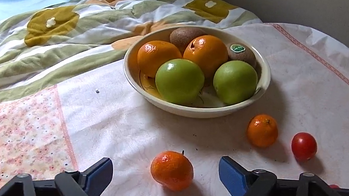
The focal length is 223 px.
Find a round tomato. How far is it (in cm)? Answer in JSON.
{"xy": [304, 145], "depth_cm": 20.5}
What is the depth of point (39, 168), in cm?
21.7
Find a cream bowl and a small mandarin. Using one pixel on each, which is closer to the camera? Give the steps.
Cream bowl: pixel (264, 79), depth ≈ 26.5 cm
Small mandarin: pixel (172, 169), depth ≈ 18.6 cm
Compare the depths: 18.6 < 26.5
Closer to the camera: small mandarin
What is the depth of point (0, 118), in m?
0.267
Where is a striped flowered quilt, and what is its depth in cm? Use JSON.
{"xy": [35, 44], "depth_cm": 74.5}
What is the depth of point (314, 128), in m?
0.249
